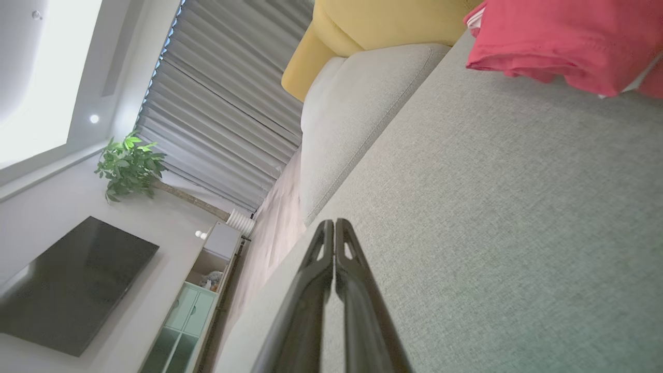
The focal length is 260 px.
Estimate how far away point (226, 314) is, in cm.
244.4
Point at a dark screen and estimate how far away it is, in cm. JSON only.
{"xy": [73, 285], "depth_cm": 198.5}
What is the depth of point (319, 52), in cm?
252.6
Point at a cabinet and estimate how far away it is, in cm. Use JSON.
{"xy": [192, 311], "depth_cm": 214.5}
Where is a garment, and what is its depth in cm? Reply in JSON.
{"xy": [564, 44], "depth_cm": 12.8}
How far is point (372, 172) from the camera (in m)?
0.36
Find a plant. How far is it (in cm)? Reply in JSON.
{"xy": [127, 166], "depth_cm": 280.5}
